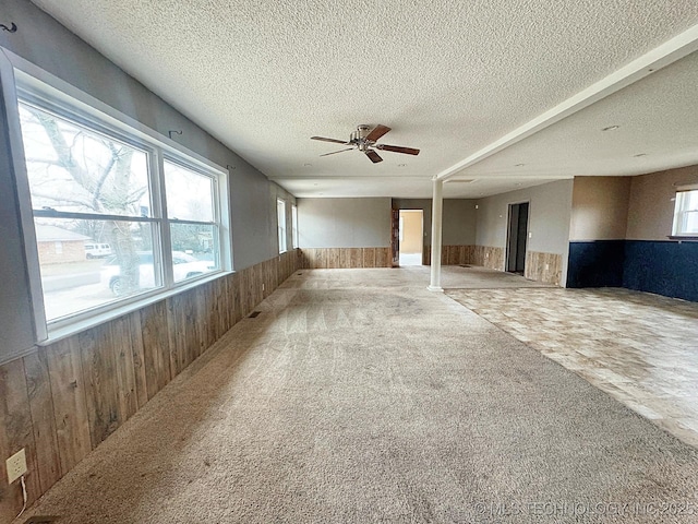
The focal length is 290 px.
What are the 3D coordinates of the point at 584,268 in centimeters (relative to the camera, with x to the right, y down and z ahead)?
(529, 14, 652)

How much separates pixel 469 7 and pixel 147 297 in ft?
9.76

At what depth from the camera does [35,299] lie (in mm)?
1429

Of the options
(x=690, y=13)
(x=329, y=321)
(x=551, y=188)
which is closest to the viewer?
(x=690, y=13)

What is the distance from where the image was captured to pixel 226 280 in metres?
3.87

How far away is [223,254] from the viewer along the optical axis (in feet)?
13.2

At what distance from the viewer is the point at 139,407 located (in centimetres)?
215

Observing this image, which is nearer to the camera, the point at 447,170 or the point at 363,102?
the point at 363,102

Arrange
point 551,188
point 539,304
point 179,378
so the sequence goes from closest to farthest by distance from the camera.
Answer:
point 179,378 < point 539,304 < point 551,188

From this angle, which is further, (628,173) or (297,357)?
(628,173)

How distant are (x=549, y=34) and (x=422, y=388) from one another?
2.56m

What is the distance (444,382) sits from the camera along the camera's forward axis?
2488mm

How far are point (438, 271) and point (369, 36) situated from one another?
5261 mm

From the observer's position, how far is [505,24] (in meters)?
1.63

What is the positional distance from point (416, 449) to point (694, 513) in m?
1.24

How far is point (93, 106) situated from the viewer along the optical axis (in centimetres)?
181

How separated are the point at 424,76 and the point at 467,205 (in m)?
9.40

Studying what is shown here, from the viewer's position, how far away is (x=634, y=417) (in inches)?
79.1

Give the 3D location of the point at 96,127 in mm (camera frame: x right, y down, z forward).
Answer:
(-1704, -909, 1953)

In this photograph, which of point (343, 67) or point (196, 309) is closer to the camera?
point (343, 67)

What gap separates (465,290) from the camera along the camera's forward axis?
20.6ft

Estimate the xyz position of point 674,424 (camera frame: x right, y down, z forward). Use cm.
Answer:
(219, 109, 195)

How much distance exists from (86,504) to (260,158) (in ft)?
14.1
